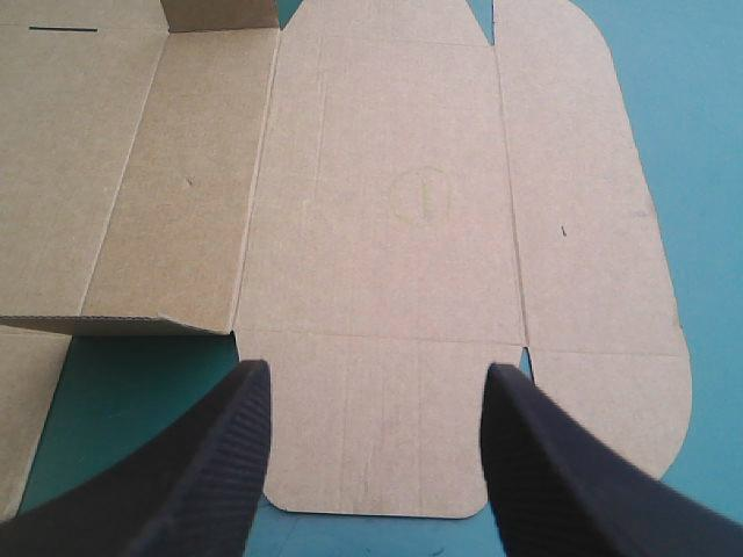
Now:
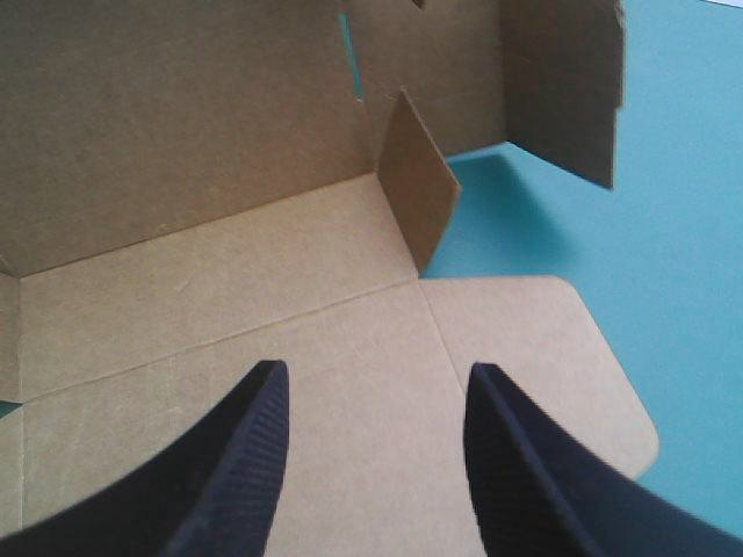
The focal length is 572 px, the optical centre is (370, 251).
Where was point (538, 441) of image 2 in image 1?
on the gripper
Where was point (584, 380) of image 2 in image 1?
[482, 306]
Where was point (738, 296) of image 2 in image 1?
[618, 223]
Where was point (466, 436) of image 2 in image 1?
on the gripper
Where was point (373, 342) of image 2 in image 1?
[276, 286]
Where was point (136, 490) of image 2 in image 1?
on the gripper
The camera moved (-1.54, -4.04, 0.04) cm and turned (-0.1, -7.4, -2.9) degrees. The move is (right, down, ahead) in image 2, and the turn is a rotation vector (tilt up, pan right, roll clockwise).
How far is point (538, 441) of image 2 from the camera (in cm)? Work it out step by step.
Match in image 1: it moves with the camera, so can't triangulate
Depth by eye ≈ 8.8 cm
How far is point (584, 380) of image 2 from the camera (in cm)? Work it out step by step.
Match in image 1: (482, 306)
Lens distortion: small
Corrected for the turn = (482, 306) rotated by (0.1, 7.4, 2.9) degrees = (558, 315)
Disparity in y = 315 - 380 = -65 px
Pixels from centre = 315 - 251 = 64 px
Depth = (focal length · move down - pixels from centre · move ahead) / disparity = (572 · (-4.04) - 64 · 0.04) / (-65) = (-2310.88 - 2.56) / (-65) = -2313.44 / (-65) = 35.6 cm
